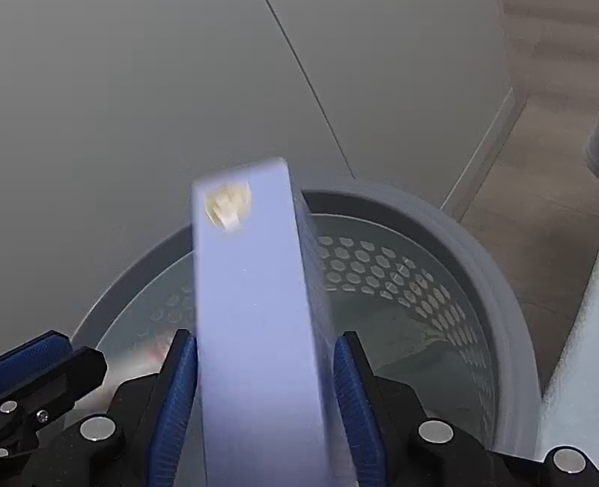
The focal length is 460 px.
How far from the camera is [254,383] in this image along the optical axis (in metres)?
0.102

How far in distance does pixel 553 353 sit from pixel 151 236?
1.835ft

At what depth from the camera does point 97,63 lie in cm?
30.3

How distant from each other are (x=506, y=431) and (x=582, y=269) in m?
0.627

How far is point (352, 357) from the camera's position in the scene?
10.8cm

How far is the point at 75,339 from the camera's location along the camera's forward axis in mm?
261

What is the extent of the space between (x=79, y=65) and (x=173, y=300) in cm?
18.6

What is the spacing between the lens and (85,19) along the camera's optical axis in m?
0.284

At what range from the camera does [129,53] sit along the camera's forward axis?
0.318 m

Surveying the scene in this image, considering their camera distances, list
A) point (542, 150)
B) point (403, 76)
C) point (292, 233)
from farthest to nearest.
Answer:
point (542, 150)
point (403, 76)
point (292, 233)

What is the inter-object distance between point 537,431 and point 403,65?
0.524 m

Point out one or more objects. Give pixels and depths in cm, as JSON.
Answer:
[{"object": "lilac box", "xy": [272, 401], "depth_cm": 9.9}]

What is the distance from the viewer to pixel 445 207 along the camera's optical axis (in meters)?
0.742

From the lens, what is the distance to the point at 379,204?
0.227 metres

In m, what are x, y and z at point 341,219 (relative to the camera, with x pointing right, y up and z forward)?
(0.024, 0.013, 0.257)

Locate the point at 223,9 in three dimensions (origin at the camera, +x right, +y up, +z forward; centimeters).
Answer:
(-6.4, 20.4, 36.2)

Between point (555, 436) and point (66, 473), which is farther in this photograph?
point (555, 436)

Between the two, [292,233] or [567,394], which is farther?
[567,394]
